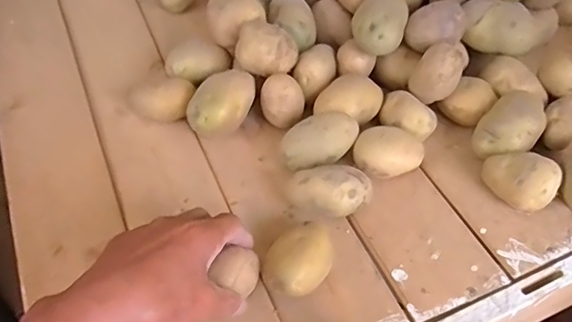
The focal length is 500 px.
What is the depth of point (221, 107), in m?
0.51
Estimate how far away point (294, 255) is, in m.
0.41
